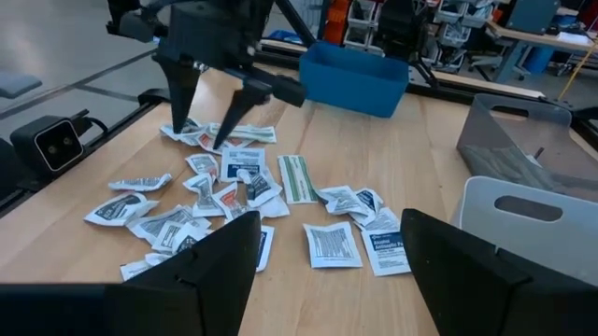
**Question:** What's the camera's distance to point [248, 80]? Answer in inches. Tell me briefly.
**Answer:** The camera sees point [248, 80] at a depth of 11.1 in.

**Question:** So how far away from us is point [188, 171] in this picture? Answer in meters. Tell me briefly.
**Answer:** Point [188, 171] lies at roughly 0.348 m from the camera.

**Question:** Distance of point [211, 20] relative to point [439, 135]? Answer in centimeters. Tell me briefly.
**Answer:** The real-world distance between point [439, 135] and point [211, 20] is approximately 40.2 cm.

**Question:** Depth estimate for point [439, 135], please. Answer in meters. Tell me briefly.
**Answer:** Point [439, 135] has a depth from the camera of 0.494 m.

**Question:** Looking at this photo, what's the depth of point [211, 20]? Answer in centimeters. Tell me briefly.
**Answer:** Measured from the camera, point [211, 20] is 22.8 cm away.

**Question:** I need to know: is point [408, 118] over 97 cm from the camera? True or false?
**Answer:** false

